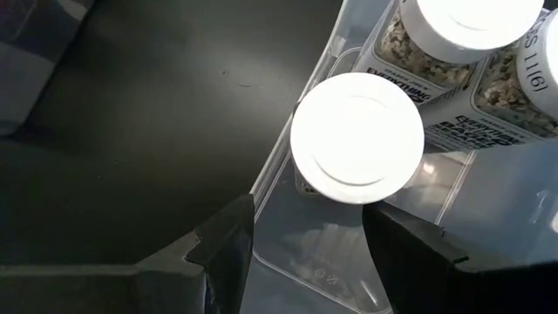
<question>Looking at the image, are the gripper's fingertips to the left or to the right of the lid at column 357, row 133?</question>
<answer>left</answer>
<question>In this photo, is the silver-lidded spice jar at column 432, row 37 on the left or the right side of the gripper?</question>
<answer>right</answer>
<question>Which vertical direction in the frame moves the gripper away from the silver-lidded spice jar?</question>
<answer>down</answer>
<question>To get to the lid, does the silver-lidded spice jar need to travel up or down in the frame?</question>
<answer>down</answer>
